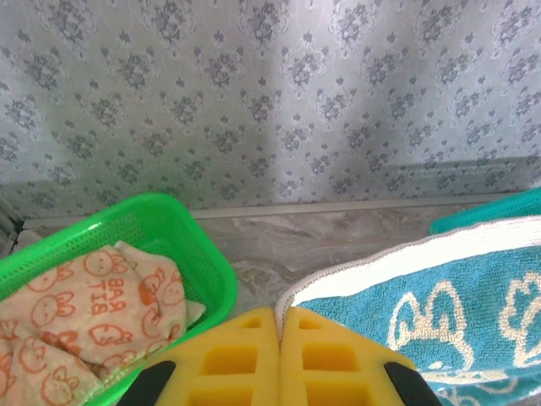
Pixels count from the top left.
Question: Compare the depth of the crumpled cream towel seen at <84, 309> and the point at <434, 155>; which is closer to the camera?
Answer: The crumpled cream towel seen at <84, 309> is in front.

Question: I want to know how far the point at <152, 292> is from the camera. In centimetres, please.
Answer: 54.2 centimetres, roughly.

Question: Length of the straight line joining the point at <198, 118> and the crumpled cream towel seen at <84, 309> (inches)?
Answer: Around 12.9 inches, point to point.

